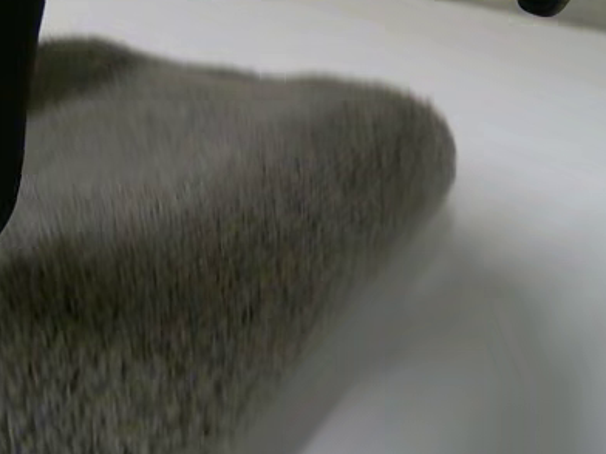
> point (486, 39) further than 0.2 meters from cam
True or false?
True
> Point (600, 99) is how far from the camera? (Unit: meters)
0.429 meters
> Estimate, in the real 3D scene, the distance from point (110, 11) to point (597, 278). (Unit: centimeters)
51.1 centimeters
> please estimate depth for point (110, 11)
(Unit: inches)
22.8 inches
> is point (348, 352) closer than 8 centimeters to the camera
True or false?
False
